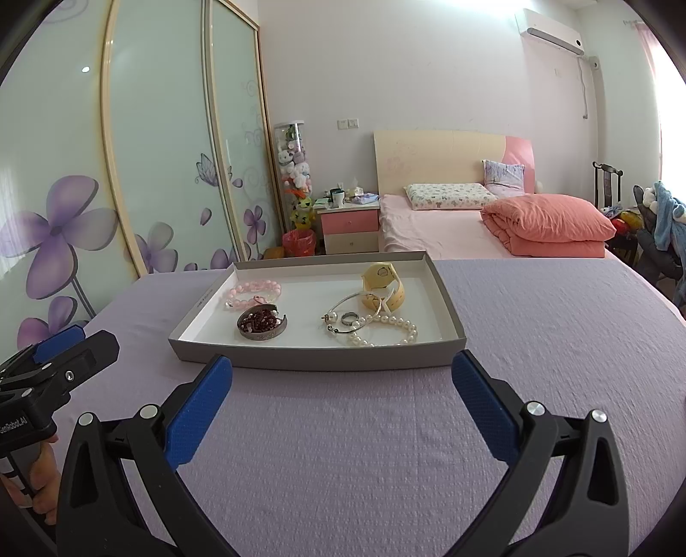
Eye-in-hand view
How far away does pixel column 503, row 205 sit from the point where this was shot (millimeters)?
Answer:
I'd estimate 1153 mm.
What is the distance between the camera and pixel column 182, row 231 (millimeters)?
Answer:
The depth is 1072 mm.
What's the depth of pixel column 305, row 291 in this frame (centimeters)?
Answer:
Depth: 39 cm.
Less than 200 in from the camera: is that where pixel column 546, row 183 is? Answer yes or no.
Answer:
Yes.
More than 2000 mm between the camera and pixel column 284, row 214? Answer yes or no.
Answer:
Yes.
